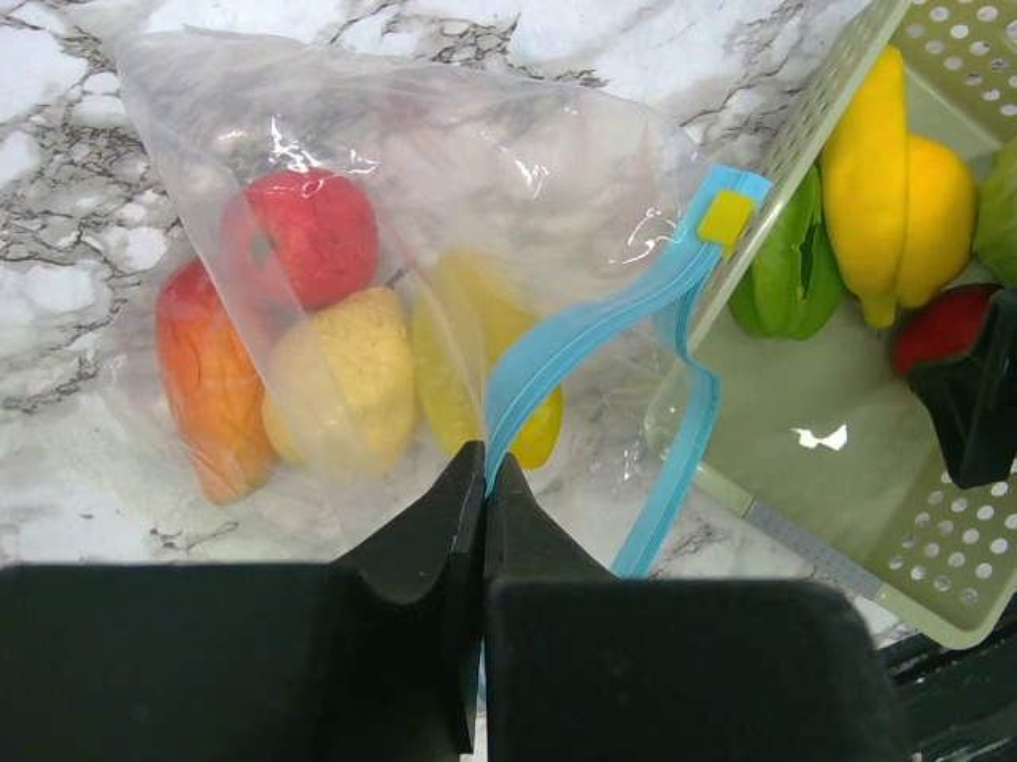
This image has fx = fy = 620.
The distance from the camera to the red fruit seen at (312,218) is 284 mm.
The real width of the red fruit seen at (312,218) is roughly 71 mm.
The actual distance between the red fruit seen at (312,218) and the bagged food seen at (436,257) is close to 67 mm.
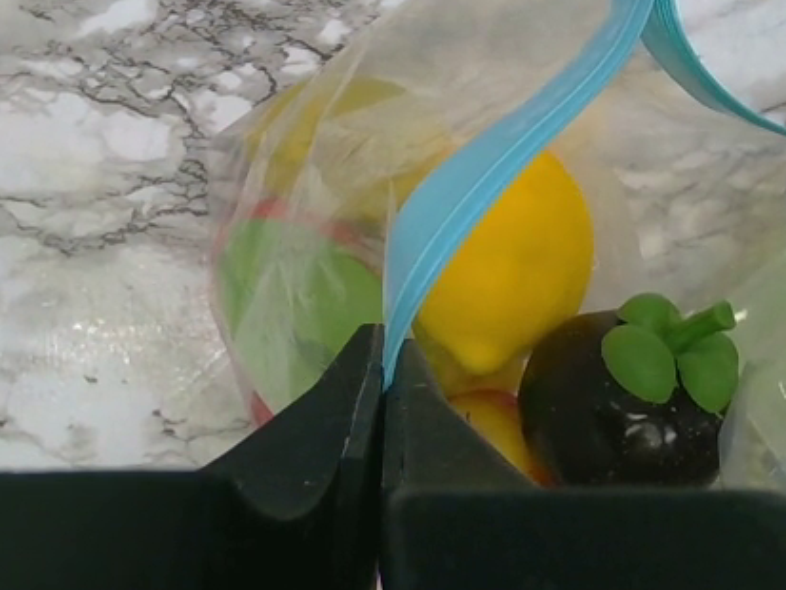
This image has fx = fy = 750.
The distance from the camera to the green leaf seen at (636,358) is 205 mm.
The real width of the green leaf seen at (636,358) is roughly 23 mm.
The actual distance between the light-blue zipper seen at (459,191) and the green leaf seen at (636,358) is close to 106 mm.
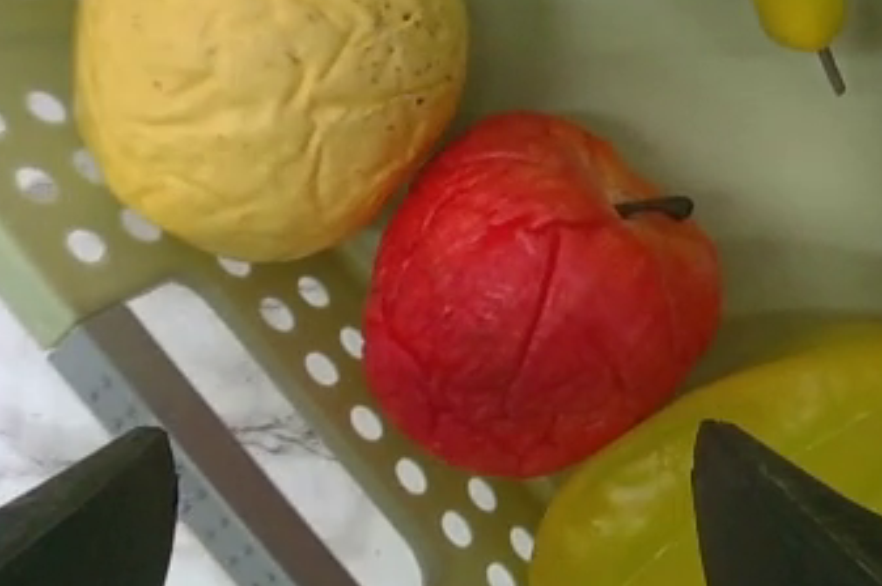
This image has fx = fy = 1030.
The distance from the camera to the red food seen at (537,320) is 173 mm.
The real width of the red food seen at (537,320) is roughly 59 mm.
